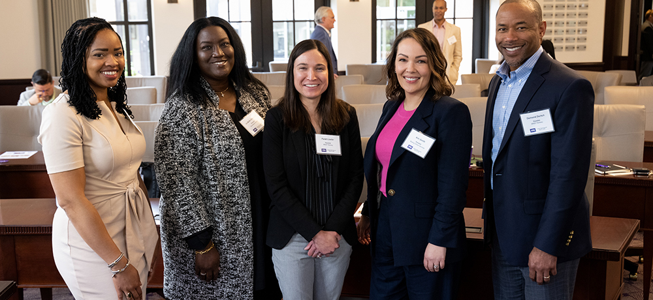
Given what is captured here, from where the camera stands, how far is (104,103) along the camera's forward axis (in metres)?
1.64

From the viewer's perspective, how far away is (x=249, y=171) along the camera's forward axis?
195 cm

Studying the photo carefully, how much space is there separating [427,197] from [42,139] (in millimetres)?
1225

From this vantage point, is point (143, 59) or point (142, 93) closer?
point (142, 93)

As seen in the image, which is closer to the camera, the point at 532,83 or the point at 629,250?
the point at 532,83

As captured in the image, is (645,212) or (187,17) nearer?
(645,212)

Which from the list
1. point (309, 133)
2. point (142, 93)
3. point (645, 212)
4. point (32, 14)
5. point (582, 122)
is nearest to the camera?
point (582, 122)

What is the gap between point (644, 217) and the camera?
113 inches

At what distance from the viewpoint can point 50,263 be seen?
2.29 metres

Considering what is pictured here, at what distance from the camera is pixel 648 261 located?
2.84m

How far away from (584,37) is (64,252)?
1045cm

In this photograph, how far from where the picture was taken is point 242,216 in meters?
1.93

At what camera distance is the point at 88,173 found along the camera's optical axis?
1556 millimetres

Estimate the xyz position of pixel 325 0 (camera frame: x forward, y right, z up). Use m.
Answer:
(10.06, -0.02, 3.04)

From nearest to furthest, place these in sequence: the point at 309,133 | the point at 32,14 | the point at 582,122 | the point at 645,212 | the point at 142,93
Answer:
1. the point at 582,122
2. the point at 309,133
3. the point at 645,212
4. the point at 142,93
5. the point at 32,14

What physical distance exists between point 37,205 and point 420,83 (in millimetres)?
2102

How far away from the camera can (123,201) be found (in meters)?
1.66

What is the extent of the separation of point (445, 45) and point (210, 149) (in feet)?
18.3

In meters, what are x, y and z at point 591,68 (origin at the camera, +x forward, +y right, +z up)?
(9.90, 5.33, 1.63)

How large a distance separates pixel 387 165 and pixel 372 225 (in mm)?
258

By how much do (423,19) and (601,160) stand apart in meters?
7.04

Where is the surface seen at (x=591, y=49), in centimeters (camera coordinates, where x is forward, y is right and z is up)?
(983, 528, 200)

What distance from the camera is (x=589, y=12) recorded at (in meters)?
9.64
